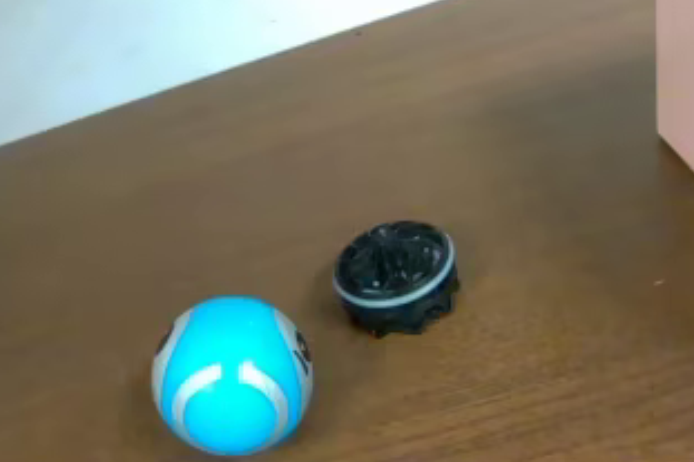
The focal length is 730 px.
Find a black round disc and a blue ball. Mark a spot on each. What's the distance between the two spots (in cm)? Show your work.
Black round disc: pixel (396, 275), depth: about 30.4 cm
Blue ball: pixel (233, 376), depth: about 25.0 cm
Difference in the image plane: about 7.3 cm
Depth difference = 30.4 - 25.0 = 5.4 cm
Distance = sqrt(difference in the image plane^2 + depth difference^2) = sqrt(7.3^2 + 5.4^2) = 9.1 cm
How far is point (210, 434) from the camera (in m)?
0.26
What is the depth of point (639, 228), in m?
0.31
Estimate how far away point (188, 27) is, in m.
0.57
